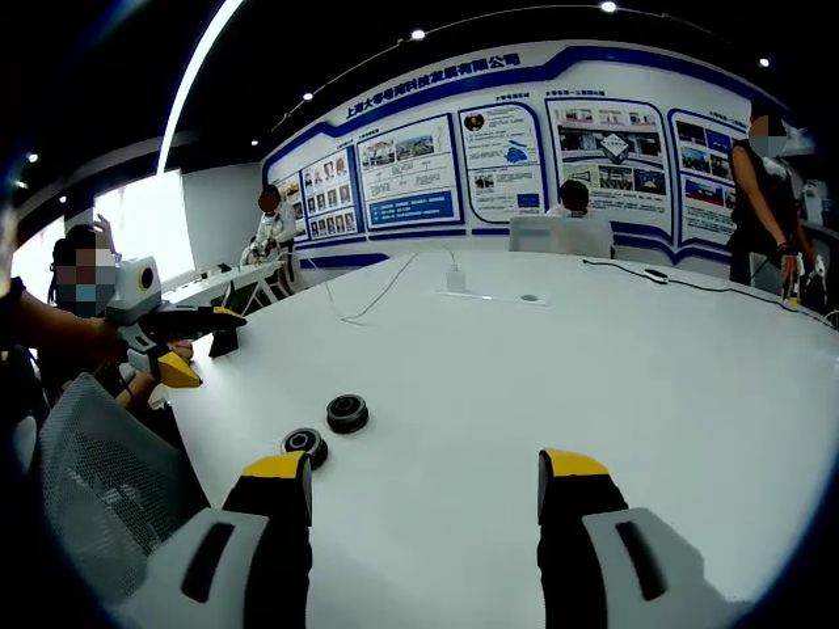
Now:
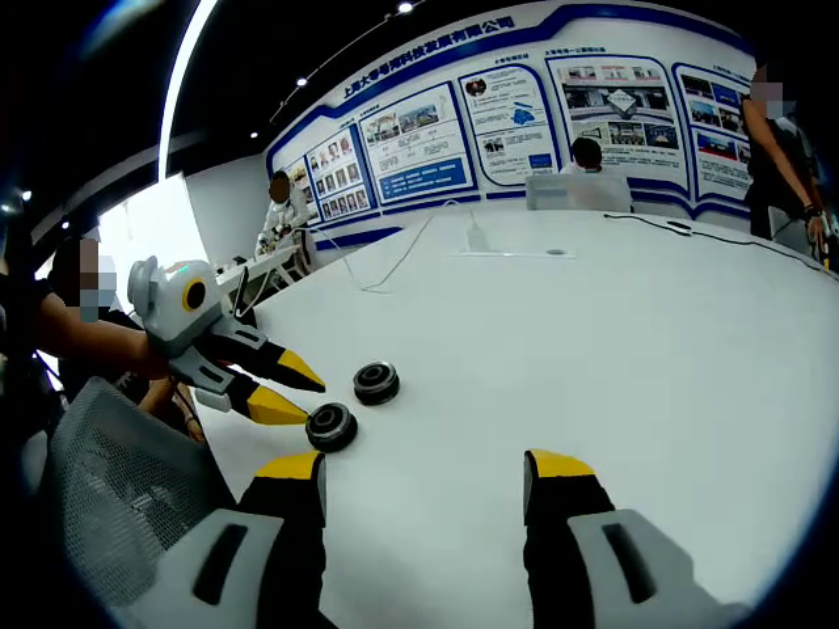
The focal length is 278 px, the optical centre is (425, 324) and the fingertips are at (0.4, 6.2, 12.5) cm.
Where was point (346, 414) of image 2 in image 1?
[318, 440]
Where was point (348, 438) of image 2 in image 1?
[319, 462]
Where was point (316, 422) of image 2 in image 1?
[291, 444]
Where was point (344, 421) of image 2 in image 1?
[316, 445]
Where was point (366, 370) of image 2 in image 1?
[339, 400]
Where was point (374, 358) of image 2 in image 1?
[347, 389]
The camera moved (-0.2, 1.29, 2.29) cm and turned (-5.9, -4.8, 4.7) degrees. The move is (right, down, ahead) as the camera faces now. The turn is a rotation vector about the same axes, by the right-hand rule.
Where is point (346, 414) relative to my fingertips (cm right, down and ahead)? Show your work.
In image 1: (318, 440)
Lens distortion: too large to triangulate
Estimated depth: about 20.9 cm
Right of the camera: about -6.3 cm
Down from the camera: about 7.3 cm
From the fingertips = (right, down, depth) - fingertips = (-6.3, 7.3, 20.9) - (0.4, 6.2, 12.5) = (-6.7, 1.1, 8.4) cm
If I closed now, would that point be between the fingertips? no
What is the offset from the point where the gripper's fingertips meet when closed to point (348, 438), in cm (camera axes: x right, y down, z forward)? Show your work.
In image 1: (319, 462)
Lens distortion: too large to triangulate
Estimated depth: about 20.2 cm
Right of the camera: about -6.1 cm
Down from the camera: about 9.1 cm
From the fingertips = (right, down, depth) - fingertips = (-6.1, 9.1, 20.2) - (0.4, 6.2, 12.5) = (-6.5, 2.9, 7.7) cm
If I closed now, would that point be between the fingertips? no
